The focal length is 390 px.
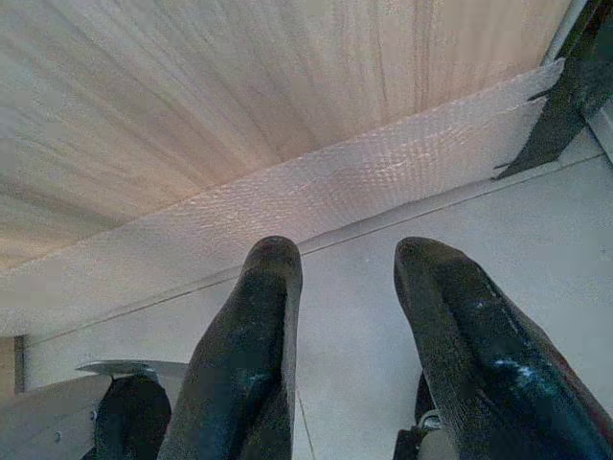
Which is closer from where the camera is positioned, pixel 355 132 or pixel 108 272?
pixel 355 132

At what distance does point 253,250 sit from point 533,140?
1.774 feet

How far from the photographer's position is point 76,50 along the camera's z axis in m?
0.236

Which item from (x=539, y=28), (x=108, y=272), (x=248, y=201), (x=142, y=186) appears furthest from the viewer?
(x=108, y=272)

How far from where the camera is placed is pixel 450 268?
75mm

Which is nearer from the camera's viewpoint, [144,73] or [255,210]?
[144,73]

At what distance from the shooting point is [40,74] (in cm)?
24.6

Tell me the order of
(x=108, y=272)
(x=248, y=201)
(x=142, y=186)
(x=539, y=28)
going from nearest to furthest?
(x=539, y=28)
(x=142, y=186)
(x=248, y=201)
(x=108, y=272)

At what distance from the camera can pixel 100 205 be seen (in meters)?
0.408

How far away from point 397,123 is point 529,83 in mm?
138

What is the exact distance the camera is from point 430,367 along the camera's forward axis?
80 millimetres

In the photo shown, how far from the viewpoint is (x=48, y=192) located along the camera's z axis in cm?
36.3

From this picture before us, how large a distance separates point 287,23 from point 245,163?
167mm

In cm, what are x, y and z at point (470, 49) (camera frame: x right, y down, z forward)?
(14.4, -15.1, 32.3)

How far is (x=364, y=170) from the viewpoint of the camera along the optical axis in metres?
0.467

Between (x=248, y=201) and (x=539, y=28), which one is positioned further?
(x=248, y=201)

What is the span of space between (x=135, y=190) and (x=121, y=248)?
0.491ft

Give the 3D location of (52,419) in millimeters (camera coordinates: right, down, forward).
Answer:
(-182, 140, 280)

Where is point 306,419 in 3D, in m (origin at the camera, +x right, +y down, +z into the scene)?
(0.006, 0.317, 0.630)

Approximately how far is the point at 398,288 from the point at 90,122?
286 mm

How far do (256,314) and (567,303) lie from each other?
647 mm

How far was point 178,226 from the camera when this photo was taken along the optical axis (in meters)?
0.487

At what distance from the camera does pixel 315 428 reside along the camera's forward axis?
0.623m
